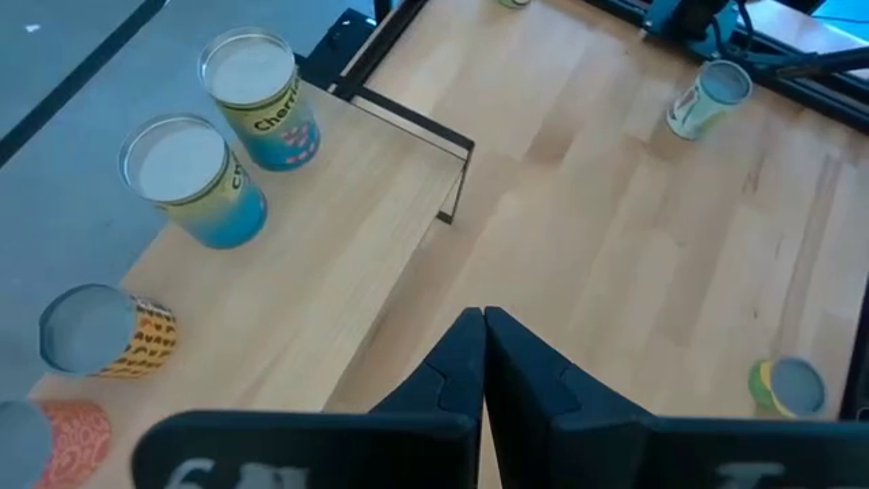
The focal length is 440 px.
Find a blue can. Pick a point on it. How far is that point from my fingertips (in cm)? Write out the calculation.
Where the fingertips would meet: at (479, 326), depth: about 11.0 cm
Blue can: at (182, 170), depth: about 29.1 cm
Ahead = object depth - fingertip depth = 29.1 - 11.0 = 18.1 cm
Right of the fingertips: about -18.1 cm
Down from the fingertips: about -7.2 cm
Total distance = sqrt(ahead^2 + right^2 + down^2) = sqrt(18.1^2 + (-18.1)^2 + (-7.2)^2) = 26.6 cm
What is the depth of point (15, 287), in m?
1.31
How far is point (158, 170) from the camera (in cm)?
29.1
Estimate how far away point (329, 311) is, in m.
0.36
